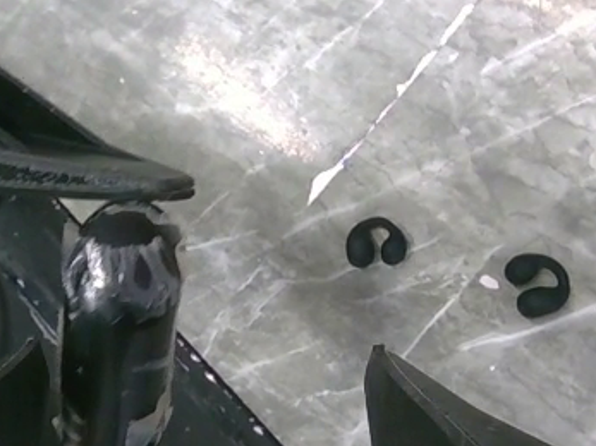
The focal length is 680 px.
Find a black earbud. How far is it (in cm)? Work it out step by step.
Pixel: (536, 302)
Edges: (529, 254), (550, 312)
Apparent span = sqrt((550 - 529)^2 + (312 - 254)^2) = 62 px
True span ≈ 2.5 cm
Depth = focal length * true span / apparent span = 680 * 2.5 / 62 = 27.4 cm
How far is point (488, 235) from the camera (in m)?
0.288
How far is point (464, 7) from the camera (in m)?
0.279
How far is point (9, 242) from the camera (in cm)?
41.9
